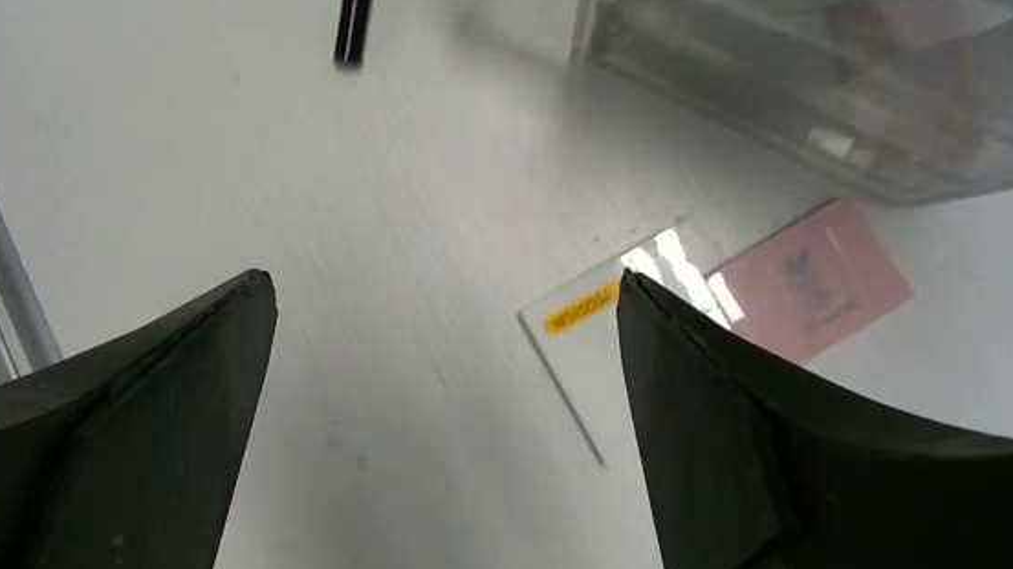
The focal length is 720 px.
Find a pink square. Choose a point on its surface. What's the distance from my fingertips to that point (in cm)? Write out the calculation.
Where the fingertips would meet: at (444, 288), depth ~ 14.9 cm
Pink square: at (817, 280), depth ~ 31.2 cm
Ahead = object depth - fingertip depth = 31.2 - 14.9 = 16.3 cm
Right of the fingertips ~ 15.6 cm
Down from the fingertips ~ 1.5 cm
Straight-line distance = sqrt(ahead**2 + right**2 + down**2) = sqrt(16.3**2 + 15.6**2 + 1.5**2) = 22.6 cm
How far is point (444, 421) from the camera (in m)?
0.322
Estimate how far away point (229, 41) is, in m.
0.348
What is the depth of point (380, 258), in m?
0.332
